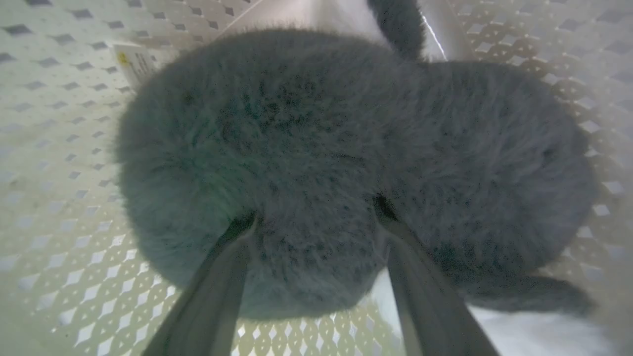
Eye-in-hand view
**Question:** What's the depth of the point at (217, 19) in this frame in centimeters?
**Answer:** 14.6 centimeters

